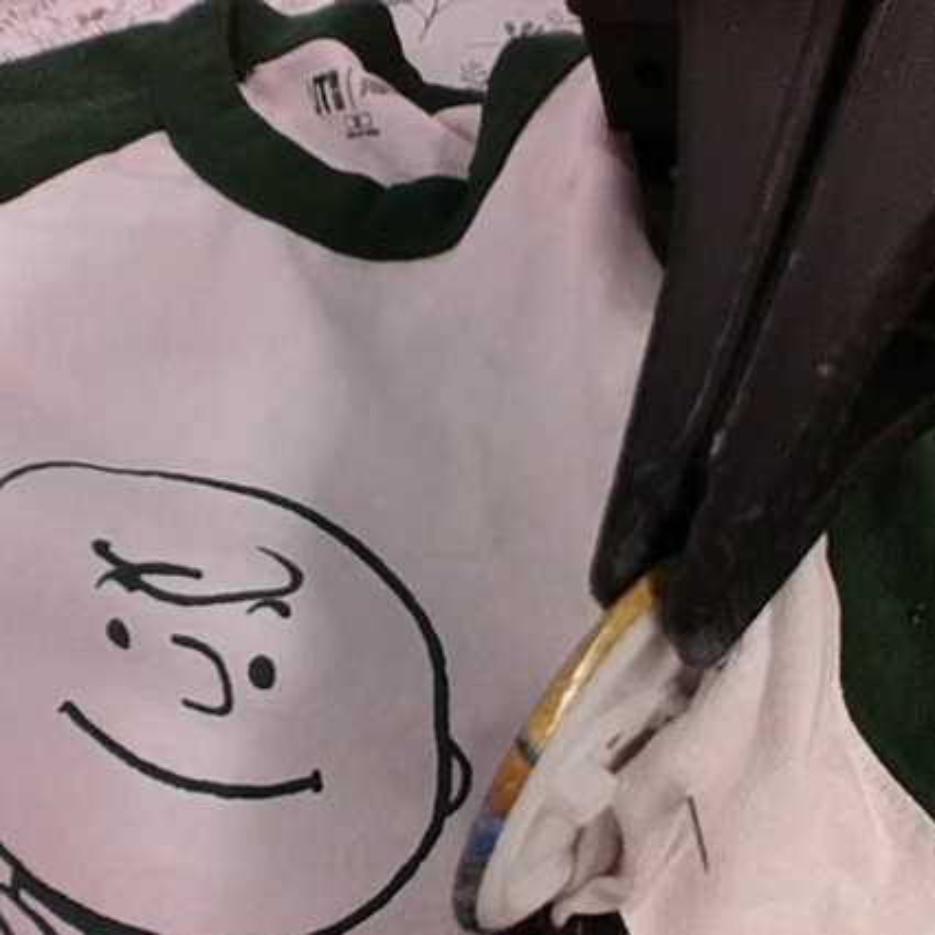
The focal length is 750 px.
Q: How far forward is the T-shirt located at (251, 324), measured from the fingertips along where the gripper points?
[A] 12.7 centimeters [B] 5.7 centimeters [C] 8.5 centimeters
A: C
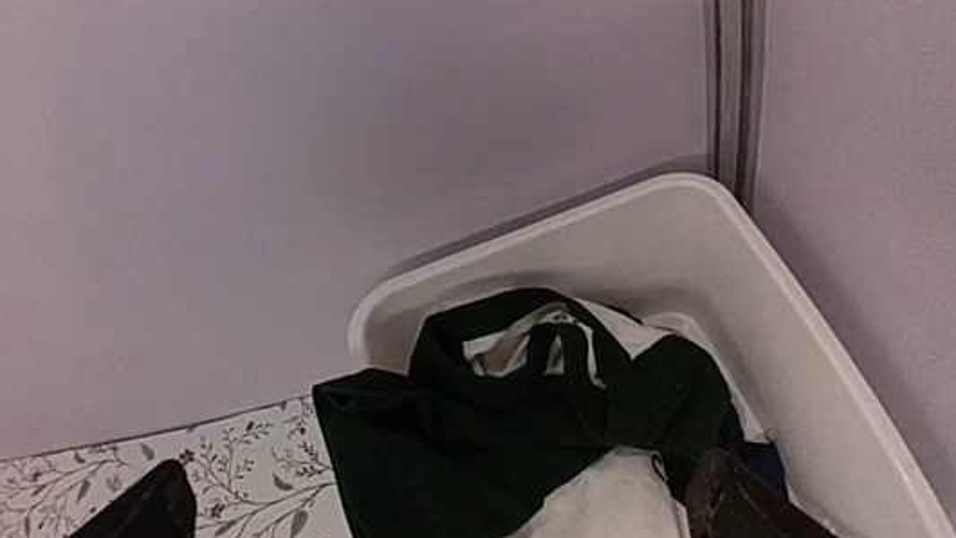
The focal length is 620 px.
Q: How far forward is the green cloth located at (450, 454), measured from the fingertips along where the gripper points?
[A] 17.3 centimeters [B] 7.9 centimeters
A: A
